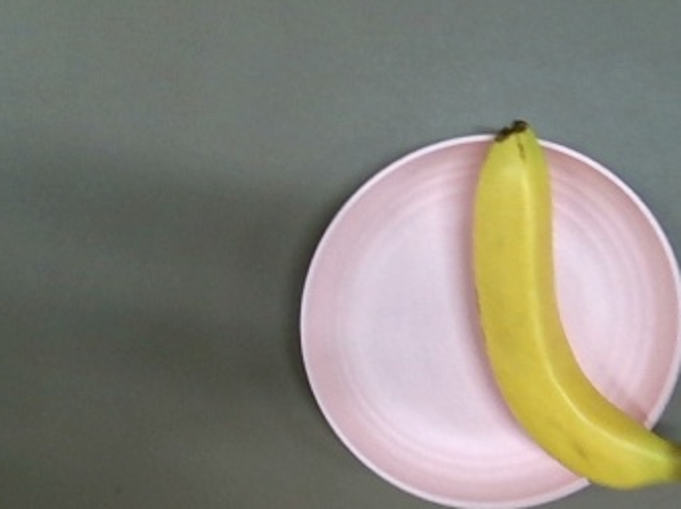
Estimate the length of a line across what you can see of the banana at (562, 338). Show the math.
True span ≈ 16.4 cm
Endpoints: (476, 195), (650, 484)
Apparent span = √((650 − 476)² + (484 − 195)²) = 337 px
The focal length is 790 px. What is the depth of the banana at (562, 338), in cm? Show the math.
Depth = focal length × true span / apparent span = 790 × 16.4 / 337 = 38.4 cm
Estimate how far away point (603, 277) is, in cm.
40.7
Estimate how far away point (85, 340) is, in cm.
44.5
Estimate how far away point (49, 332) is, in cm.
44.6
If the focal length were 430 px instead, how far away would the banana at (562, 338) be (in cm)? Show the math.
Depth = focal length × true span / apparent span = 430 × 16.4 / 337 = 20.9 cm
